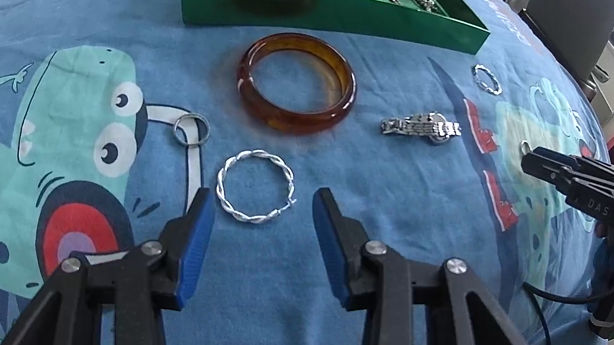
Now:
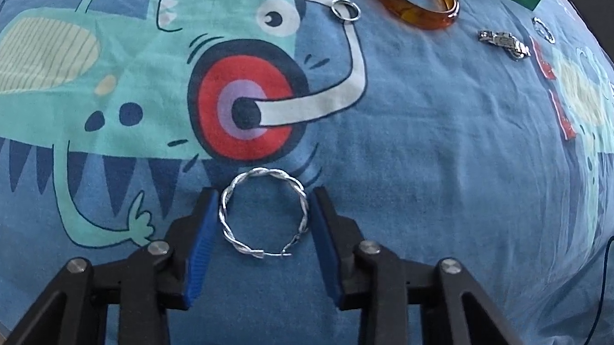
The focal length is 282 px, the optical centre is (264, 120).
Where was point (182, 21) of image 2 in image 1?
[35, 154]
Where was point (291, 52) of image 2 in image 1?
[121, 196]
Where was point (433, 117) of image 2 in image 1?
[280, 270]
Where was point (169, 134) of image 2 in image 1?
[26, 276]
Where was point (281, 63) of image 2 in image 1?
[109, 212]
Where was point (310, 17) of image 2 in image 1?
[147, 146]
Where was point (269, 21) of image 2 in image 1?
[105, 156]
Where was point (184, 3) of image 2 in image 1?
[39, 129]
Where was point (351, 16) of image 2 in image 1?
[200, 136]
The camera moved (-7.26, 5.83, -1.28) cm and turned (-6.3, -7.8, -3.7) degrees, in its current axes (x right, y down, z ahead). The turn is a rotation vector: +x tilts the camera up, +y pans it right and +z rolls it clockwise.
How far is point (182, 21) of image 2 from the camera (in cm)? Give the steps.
Match in image 1: (35, 154)
Lens distortion: too large to triangulate
Depth by eye: about 16.3 cm
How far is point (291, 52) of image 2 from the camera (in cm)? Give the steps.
Match in image 1: (121, 196)
Lens distortion: too large to triangulate
Depth by eye: about 15.3 cm
